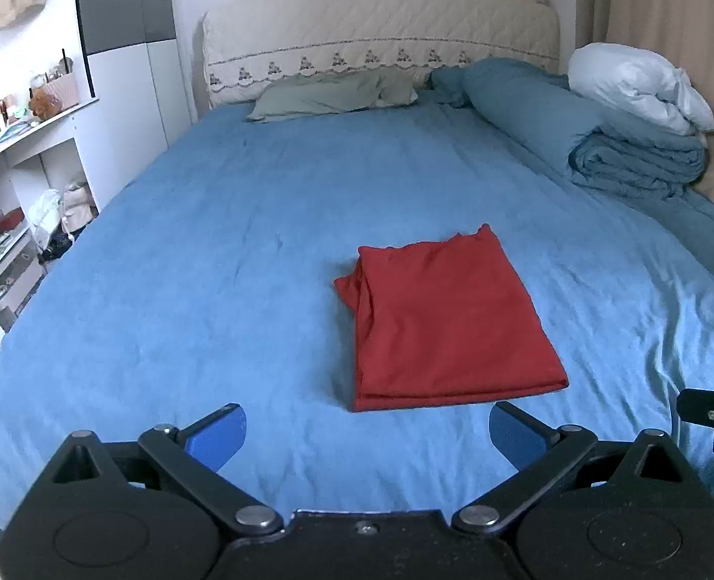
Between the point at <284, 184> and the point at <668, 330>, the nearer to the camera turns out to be the point at <668, 330>.
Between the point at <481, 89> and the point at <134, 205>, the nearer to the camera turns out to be the point at <134, 205>.
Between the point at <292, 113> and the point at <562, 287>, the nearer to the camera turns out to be the point at <562, 287>.
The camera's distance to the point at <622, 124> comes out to 669 millimeters.
